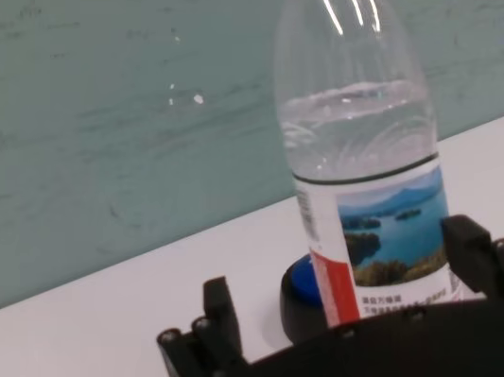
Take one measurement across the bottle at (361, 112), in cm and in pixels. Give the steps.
Real size ≈ 5.7 cm
Endpoints: (282, 130), (428, 98)
Apparent size = √((428 − 282)² + (130 − 98)²) = 149 px
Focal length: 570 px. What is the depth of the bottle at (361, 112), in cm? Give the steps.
Distance from the camera = focal length × real size ÷ apparent size = 570 × 5.7 ÷ 149 = 21.8 cm
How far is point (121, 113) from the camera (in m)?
0.500
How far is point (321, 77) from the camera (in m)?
0.219
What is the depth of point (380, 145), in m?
0.213
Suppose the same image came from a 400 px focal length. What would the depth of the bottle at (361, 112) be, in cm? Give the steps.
Distance from the camera = focal length × real size ÷ apparent size = 400 × 5.7 ÷ 149 = 15.3 cm
